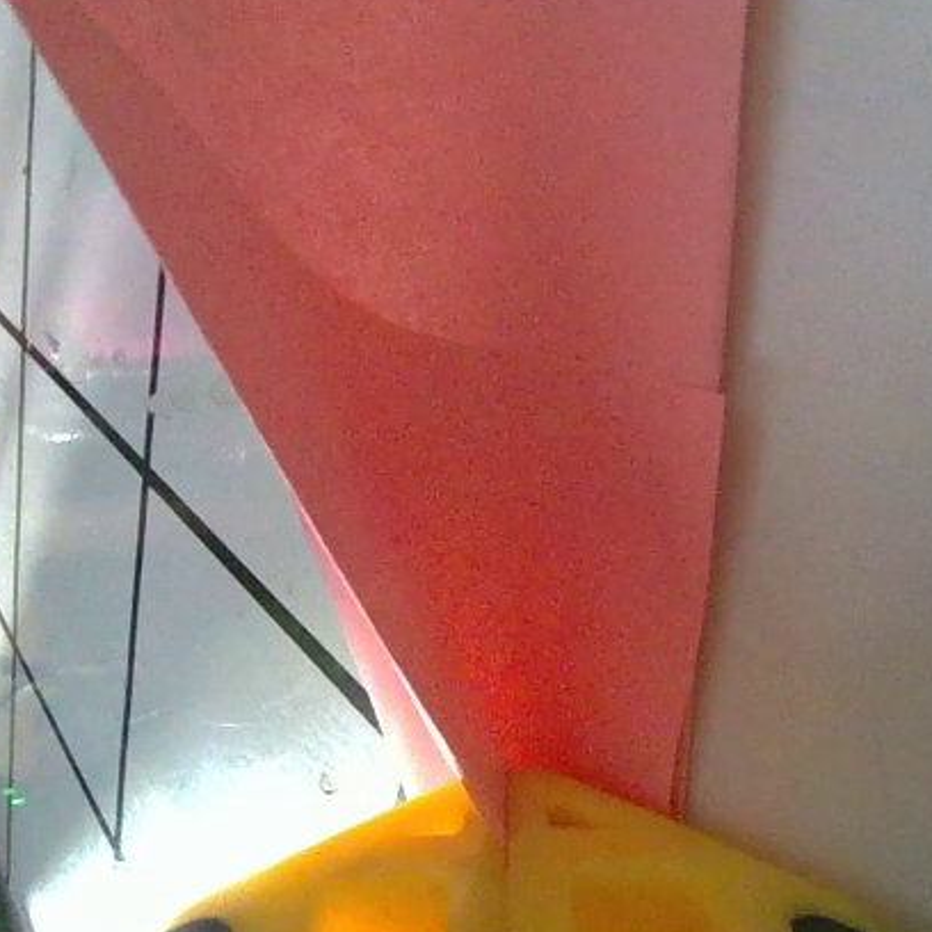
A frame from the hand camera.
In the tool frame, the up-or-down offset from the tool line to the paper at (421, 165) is 6.1 cm up.
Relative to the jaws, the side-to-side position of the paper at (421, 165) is 0.8 cm left.
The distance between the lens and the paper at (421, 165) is 9.0 cm.
